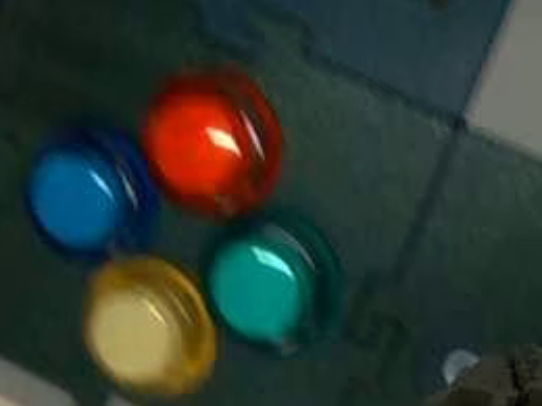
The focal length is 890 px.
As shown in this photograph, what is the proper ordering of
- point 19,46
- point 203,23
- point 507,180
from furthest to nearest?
point 19,46
point 203,23
point 507,180

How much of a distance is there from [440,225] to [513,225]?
0.02 meters

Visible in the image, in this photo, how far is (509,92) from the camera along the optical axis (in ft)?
0.58

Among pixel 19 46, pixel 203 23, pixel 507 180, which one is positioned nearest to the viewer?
pixel 507 180

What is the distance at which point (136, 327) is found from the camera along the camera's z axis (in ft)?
0.69

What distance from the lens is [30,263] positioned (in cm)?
23.0

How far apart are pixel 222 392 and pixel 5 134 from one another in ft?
0.26

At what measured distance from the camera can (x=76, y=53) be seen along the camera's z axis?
0.709ft

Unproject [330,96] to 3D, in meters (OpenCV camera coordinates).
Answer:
(0.013, -0.023, 0.192)

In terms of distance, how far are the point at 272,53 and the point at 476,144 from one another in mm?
49

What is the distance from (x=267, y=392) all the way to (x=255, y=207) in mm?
43

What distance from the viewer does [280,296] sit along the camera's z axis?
193 millimetres

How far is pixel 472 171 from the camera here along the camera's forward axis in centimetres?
18.2

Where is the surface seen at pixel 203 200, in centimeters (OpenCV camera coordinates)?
(-1.4, 0.0, 19.9)

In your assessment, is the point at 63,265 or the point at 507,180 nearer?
the point at 507,180

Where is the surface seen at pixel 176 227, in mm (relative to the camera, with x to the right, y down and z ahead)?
(-20, 6, 212)

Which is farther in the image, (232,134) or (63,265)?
(63,265)

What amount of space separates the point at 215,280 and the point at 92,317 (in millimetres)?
34

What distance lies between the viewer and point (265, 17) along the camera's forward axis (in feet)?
0.64

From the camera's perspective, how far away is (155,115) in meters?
0.20

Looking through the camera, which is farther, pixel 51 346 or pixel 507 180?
pixel 51 346

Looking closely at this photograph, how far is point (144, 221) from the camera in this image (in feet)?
0.70

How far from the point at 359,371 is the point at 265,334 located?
0.02 m
